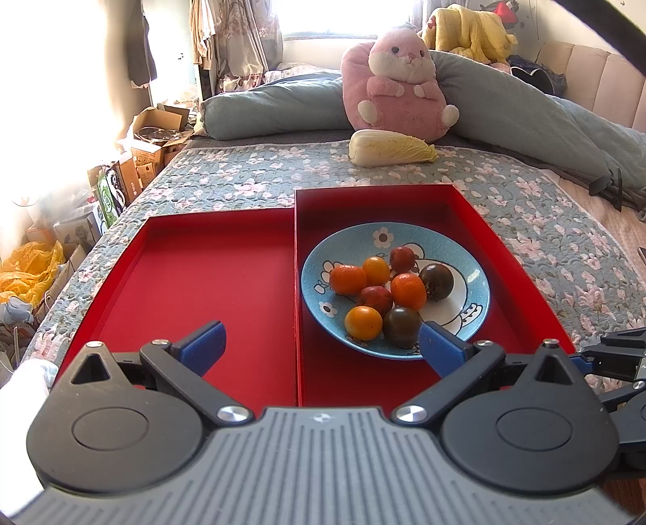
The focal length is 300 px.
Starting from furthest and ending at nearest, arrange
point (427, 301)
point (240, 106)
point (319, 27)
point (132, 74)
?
point (319, 27) → point (132, 74) → point (240, 106) → point (427, 301)

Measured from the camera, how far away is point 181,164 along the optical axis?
0.698m

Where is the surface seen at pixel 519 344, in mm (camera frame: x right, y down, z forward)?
(212, 98, 267)

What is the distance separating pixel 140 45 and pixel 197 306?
90.76 inches

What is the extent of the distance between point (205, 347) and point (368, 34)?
106.62 inches

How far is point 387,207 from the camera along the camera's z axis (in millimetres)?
428

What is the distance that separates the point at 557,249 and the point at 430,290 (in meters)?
0.294

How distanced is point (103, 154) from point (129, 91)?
0.787 metres

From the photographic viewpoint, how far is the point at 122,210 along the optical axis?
142.5cm

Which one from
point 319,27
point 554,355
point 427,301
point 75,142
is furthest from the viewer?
point 319,27

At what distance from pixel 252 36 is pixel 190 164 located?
1.889 metres

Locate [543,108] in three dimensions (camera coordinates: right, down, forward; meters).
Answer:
(0.675, -0.449, 0.664)

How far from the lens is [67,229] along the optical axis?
2.856ft

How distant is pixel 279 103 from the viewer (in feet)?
2.681

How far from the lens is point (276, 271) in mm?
373

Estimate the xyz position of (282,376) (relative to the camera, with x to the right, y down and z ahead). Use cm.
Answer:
(-3.8, 11.1, 25.6)

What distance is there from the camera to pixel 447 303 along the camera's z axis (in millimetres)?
311

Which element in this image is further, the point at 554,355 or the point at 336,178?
the point at 336,178

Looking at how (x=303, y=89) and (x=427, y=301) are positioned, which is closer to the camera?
(x=427, y=301)

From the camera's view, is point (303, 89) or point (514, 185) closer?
point (514, 185)

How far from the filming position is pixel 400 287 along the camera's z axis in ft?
0.954

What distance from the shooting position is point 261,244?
416mm

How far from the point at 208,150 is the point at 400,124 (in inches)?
20.83
